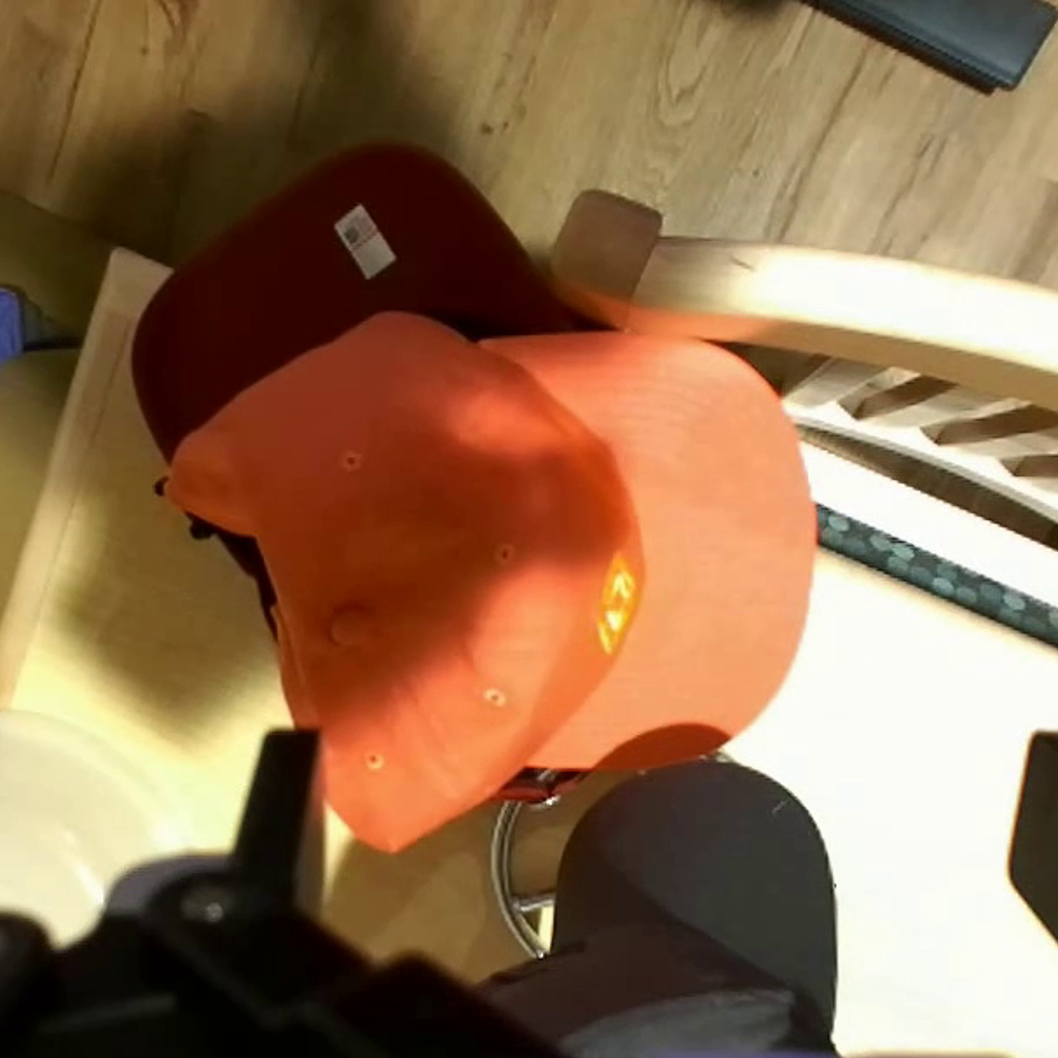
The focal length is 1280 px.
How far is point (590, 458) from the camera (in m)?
0.45
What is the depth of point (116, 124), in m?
1.36
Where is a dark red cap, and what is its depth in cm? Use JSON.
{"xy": [304, 288], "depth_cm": 53.4}
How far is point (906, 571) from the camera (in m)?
0.85
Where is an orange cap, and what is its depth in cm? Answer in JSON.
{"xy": [444, 549], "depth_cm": 43.0}
